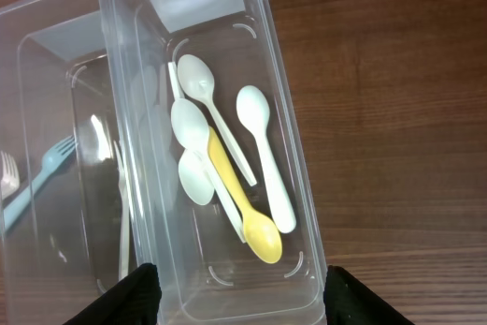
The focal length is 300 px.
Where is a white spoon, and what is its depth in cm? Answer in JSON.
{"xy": [250, 103], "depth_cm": 31.1}
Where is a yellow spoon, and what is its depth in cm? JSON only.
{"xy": [261, 233], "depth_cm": 29.7}
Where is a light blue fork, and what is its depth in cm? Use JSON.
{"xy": [58, 154], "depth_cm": 36.9}
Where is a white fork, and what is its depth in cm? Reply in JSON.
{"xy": [10, 181], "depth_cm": 37.8}
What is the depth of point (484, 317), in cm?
27.4
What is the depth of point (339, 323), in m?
0.082
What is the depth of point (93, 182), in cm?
35.7
